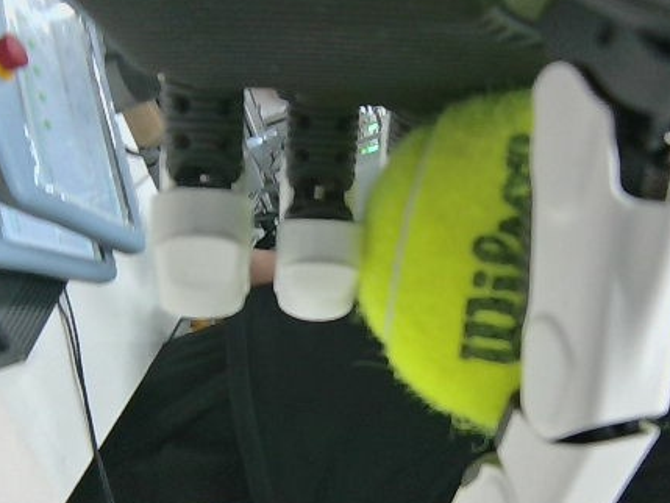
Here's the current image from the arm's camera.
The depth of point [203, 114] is 15 cm.
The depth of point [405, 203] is 11 cm.
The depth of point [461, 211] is 11 cm.
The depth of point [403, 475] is 79 cm.
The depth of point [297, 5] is 9 cm.
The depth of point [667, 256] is 8 cm.
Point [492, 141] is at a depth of 11 cm.
